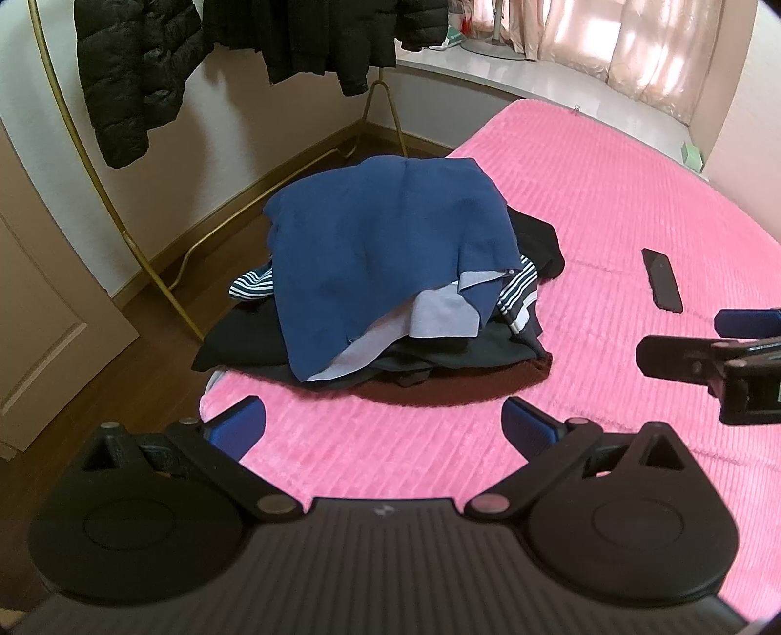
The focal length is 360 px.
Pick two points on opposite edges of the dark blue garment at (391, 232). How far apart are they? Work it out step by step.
Physical size ≈ 29.8 cm
Edges: (274, 294), (491, 181)
Size in pixels = √((491 - 274)² + (294 - 181)²) = 245 px
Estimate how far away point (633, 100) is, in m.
1.184
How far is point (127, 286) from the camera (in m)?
1.136
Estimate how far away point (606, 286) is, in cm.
54.3
